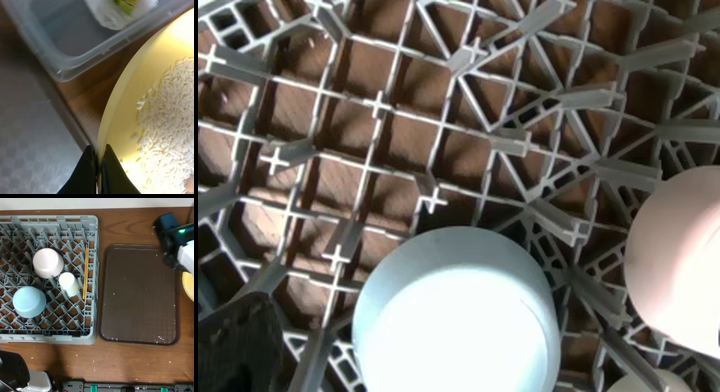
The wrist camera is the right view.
Am I supposed to move up or down in my camera frame to point at the blue bowl @ [455, 321]?
=> down
Would the gripper still be short of the blue bowl @ [455, 321] after advancing 5 cm in the direction it points? (yes/no)
=> yes
left or right of the gripper, the blue bowl @ [455, 321]?
=> left
